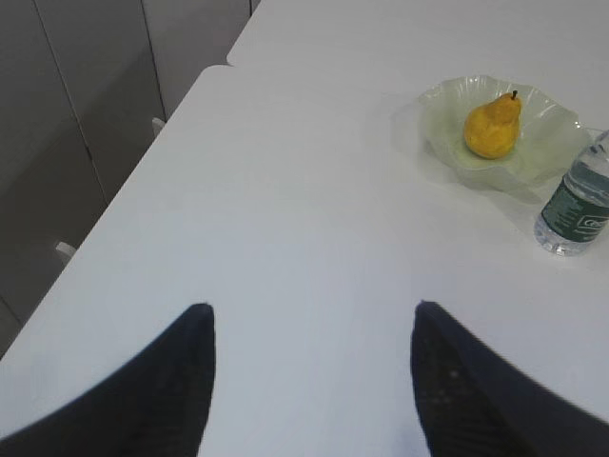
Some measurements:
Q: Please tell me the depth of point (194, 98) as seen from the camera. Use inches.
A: Around 26.5 in.
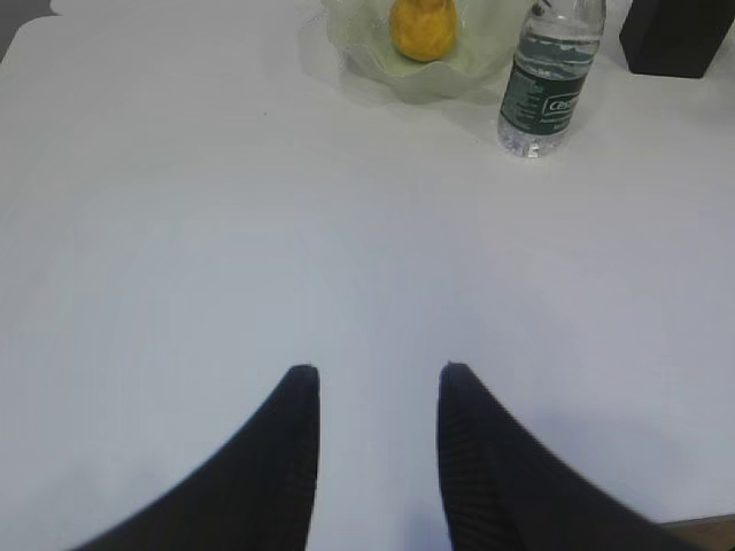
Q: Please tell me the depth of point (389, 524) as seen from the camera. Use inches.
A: Around 12.2 in.
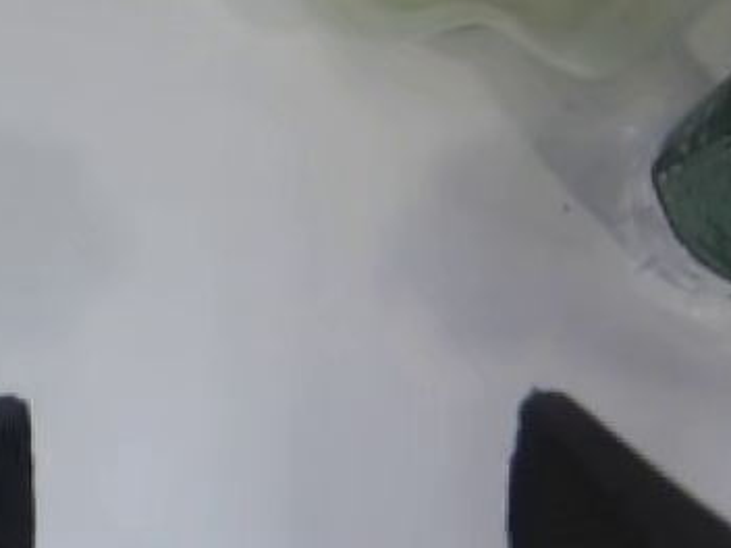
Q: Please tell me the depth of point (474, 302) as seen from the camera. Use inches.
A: Around 12.4 in.
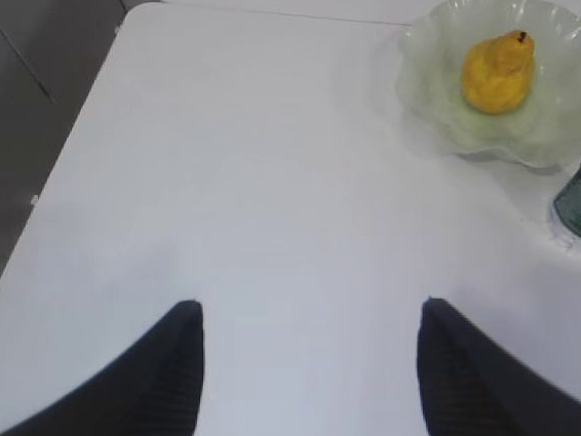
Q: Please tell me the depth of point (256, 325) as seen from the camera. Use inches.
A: Around 16.6 in.
